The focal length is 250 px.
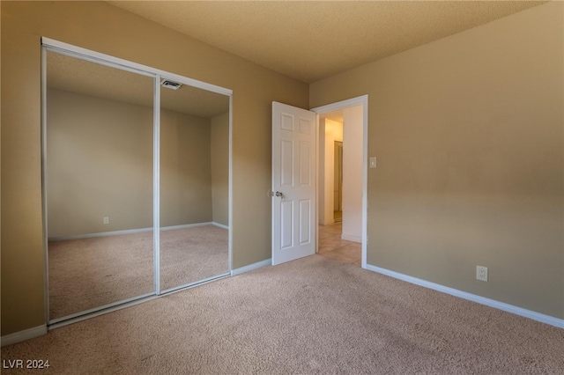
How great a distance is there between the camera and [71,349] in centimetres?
166

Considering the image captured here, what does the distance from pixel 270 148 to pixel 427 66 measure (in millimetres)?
1990

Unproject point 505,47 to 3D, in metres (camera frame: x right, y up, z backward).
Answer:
(1.96, 1.23, -2.16)

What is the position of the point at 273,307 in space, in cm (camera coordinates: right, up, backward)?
(-7, -107, -219)

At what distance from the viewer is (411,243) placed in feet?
9.15

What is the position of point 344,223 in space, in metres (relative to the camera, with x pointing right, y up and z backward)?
(1.21, -0.69, -4.81)

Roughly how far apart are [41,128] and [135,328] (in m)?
1.65

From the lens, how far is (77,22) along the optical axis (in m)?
1.92

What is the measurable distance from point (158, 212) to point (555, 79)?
3.61 metres

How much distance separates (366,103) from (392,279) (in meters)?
2.16

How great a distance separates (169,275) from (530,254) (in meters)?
3.41

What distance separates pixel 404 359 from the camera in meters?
1.57

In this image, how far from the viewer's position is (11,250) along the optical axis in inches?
66.9

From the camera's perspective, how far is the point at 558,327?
6.40 ft

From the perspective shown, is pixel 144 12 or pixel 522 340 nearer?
pixel 522 340

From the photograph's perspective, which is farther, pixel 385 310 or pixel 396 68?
pixel 396 68

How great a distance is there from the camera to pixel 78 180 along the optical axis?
2264mm

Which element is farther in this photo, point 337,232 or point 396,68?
point 337,232

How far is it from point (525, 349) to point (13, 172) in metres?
3.70

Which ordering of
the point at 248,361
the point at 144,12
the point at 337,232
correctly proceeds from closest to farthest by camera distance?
the point at 248,361, the point at 144,12, the point at 337,232

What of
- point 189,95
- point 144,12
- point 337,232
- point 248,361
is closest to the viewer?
point 248,361

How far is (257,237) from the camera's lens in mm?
3199

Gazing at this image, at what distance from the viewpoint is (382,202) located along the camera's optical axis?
9.87ft
